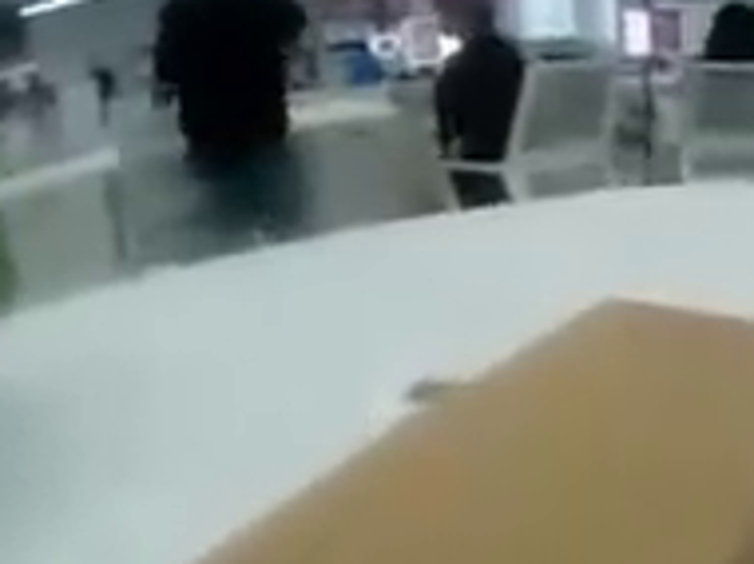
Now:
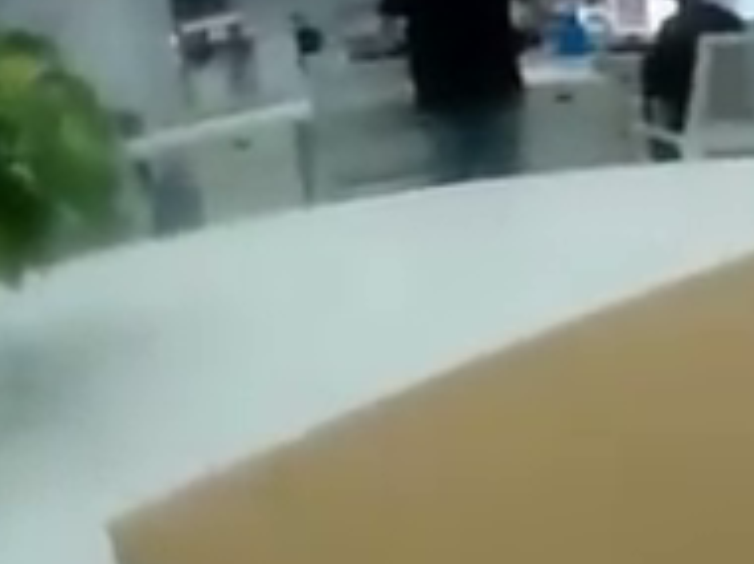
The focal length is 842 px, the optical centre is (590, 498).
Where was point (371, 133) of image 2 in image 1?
[178, 180]
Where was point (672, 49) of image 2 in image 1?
[464, 78]
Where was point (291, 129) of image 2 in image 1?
[100, 182]
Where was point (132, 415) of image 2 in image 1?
[42, 492]
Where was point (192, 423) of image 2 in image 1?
[101, 495]
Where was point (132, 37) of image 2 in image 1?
out of view
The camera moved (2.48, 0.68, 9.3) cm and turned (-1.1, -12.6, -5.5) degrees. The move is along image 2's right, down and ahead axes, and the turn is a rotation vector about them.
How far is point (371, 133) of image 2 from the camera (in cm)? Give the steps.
In image 1: (178, 180)
Lens distortion: too large to triangulate
Depth: about 287.0 cm
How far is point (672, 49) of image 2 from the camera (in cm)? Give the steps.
In image 1: (464, 78)
Lens distortion: too large to triangulate
Depth: about 243.9 cm
